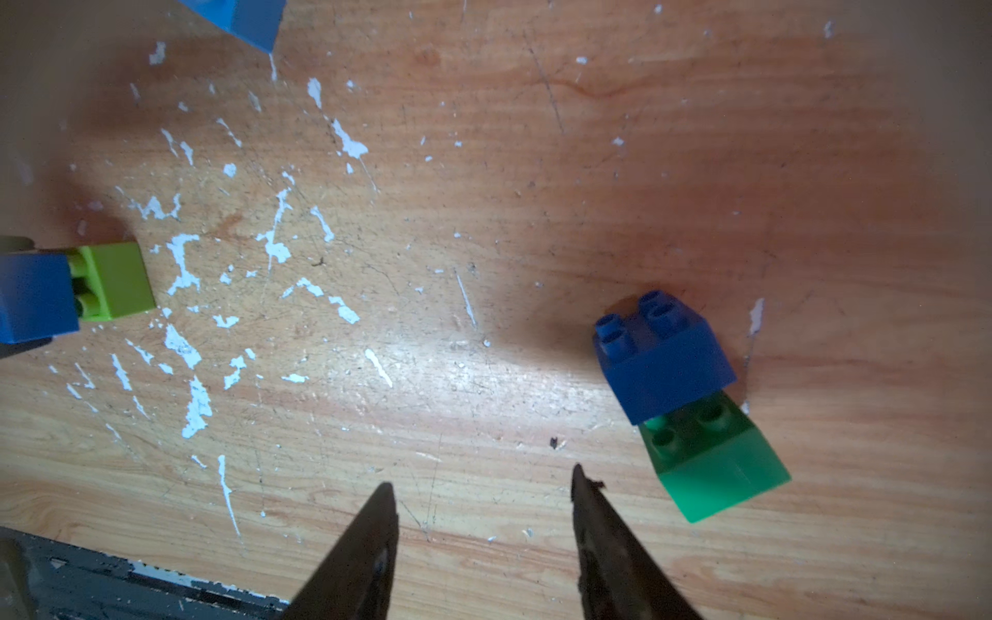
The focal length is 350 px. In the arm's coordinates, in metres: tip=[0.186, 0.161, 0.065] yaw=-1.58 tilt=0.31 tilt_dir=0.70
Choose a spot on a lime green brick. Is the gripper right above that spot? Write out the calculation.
Lime green brick: at (714, 459)
Spot straight below the gripper: (514, 398)
Gap right in the picture ≈ 0.065 m
Gap up in the picture ≈ 0.005 m (measured in the arm's xy plane; from this camera angle, the point appears below the landing spot)
Picture right, in the arm's axes = (cos(yaw), sin(yaw)) = (cos(-1.58), sin(-1.58)) = (-0.009, -1.000)
Picture up, in the arm's axes = (-sin(yaw), cos(yaw)) = (1.000, -0.009)
Move = gap right · picture right + gap up · picture up = 0.065 · (-0.009, -1.000) + 0.005 · (1.000, -0.009) = (0.004, -0.065) m
Goal = tip + move = (0.186, 0.161) + (0.004, -0.065) = (0.190, 0.096) m
Length of the move = √(0.004² + (-0.065)²) = 0.065 m
Lined up (within 0.02 m)? 0.065 ≥ 0.02, so no
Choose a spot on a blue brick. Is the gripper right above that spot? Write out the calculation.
Blue brick: at (663, 360)
Spot straight below the gripper: (514, 398)
Gap right in the picture ≈ 0.047 m
Gap up in the picture ≈ 0.033 m
Picture right, in the arm's axes = (cos(yaw), sin(yaw)) = (cos(-1.58), sin(-1.58)) = (-0.009, -1.000)
Picture up, in the arm's axes = (-sin(yaw), cos(yaw)) = (1.000, -0.009)
Move = gap right · picture right + gap up · picture up = 0.047 · (-0.009, -1.000) + 0.033 · (1.000, -0.009) = (0.033, -0.047) m
Goal = tip + move = (0.186, 0.161) + (0.033, -0.047) = (0.219, 0.114) m
Length of the move = √(0.033² + (-0.047)²) = 0.057 m
Lined up (within 0.02 m)? 0.057 ≥ 0.02, so no
